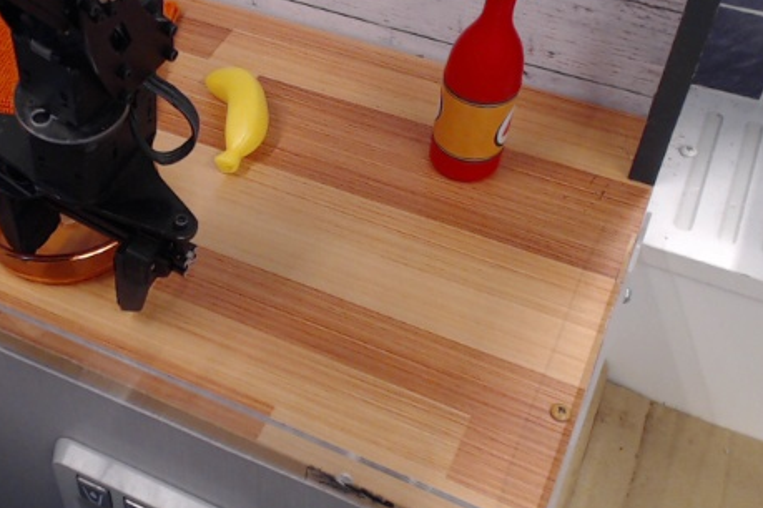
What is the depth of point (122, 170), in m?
0.384
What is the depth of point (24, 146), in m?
0.389
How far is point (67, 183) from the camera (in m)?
0.371
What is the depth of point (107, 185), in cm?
37.7
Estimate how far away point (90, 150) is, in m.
0.348
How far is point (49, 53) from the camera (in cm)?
31.3
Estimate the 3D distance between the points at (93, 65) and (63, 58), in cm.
1.2
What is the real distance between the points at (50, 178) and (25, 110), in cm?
3.9
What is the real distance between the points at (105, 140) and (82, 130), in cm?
0.9
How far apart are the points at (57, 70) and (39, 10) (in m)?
0.045
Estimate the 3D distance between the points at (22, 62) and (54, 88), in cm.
1.3
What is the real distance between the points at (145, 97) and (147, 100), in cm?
0.3
